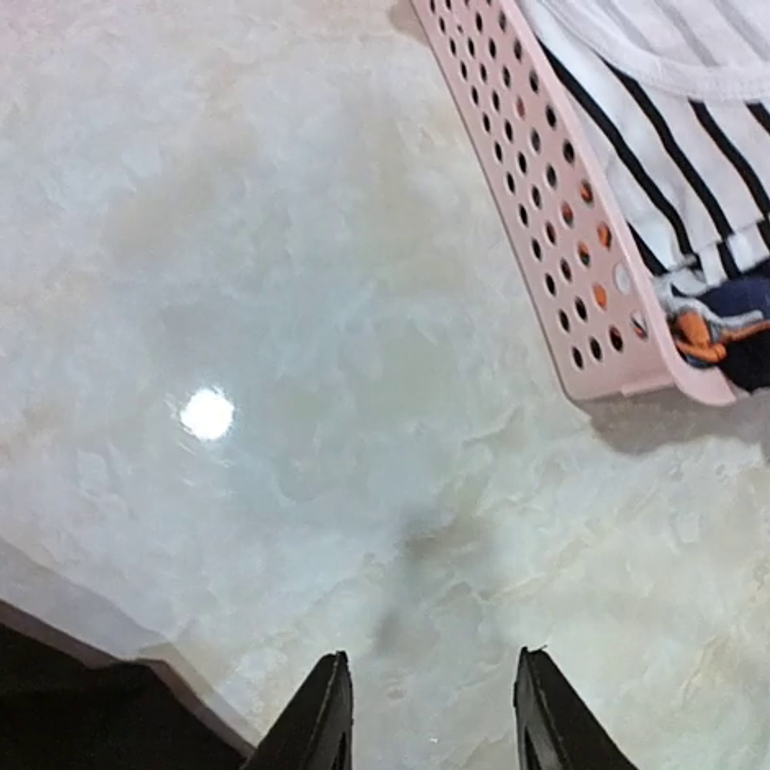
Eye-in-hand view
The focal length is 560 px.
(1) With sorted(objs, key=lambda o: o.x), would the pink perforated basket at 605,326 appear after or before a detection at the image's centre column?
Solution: after
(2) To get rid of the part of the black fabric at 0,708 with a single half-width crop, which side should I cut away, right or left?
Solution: left
